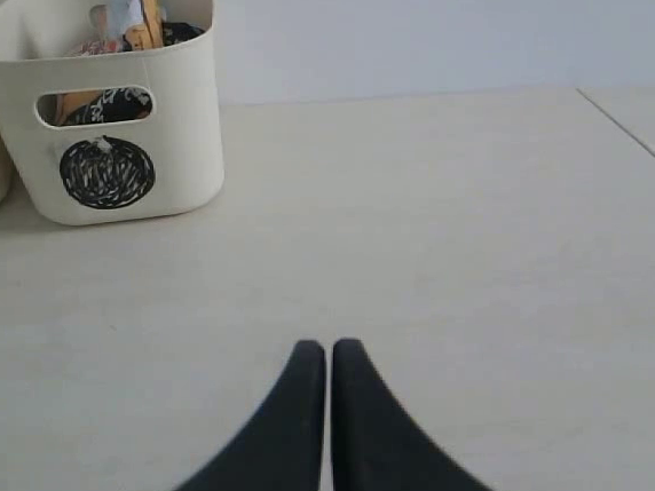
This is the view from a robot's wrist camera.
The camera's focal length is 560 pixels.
farther item, the spot at (476, 327) vs the spot at (208, 421) = spot at (476, 327)
line length the spot at (436, 205) to the spot at (207, 2) (inches) = 10.8
point-to-point distance the spot at (614, 453)–the spot at (476, 327) (inches) = 4.1
